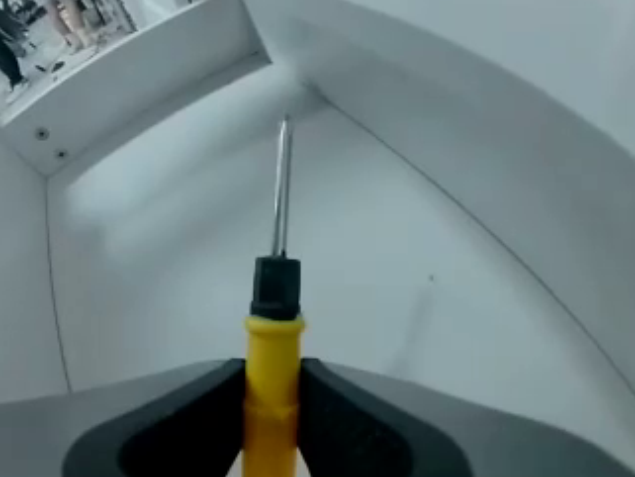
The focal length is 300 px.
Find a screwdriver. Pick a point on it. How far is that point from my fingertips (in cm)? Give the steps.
Where the fingertips would meet: pixel (263, 354), depth ≈ 10.7 cm
Screwdriver: pixel (273, 307), depth ≈ 9.5 cm
Ahead = object depth - fingertip depth = 9.5 - 10.7 = -1.2 cm
Right of the fingertips ≈ 0.4 cm
Down from the fingertips ≈ -2.3 cm
Straight-line distance = sqrt(ahead^2 + right^2 + down^2) = sqrt((-1.2)^2 + 0.4^2 + (-2.3)^2) = 2.6 cm
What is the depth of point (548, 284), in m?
0.14
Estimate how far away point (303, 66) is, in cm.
26.1
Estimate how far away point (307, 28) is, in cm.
21.5
